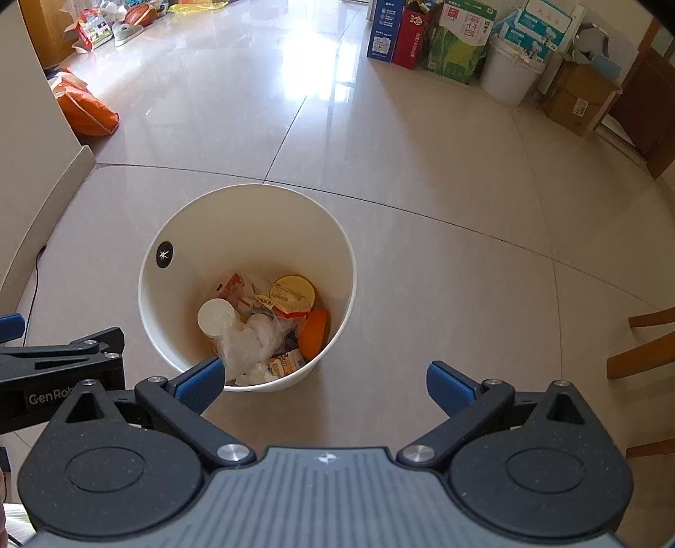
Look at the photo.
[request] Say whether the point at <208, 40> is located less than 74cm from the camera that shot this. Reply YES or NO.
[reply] NO
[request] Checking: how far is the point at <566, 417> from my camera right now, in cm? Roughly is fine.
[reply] 7cm
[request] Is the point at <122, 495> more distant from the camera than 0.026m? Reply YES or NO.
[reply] YES
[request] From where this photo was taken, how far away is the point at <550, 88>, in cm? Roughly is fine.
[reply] 89cm
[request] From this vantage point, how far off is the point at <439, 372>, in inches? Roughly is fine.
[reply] 4in
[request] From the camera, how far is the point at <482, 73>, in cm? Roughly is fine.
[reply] 98cm
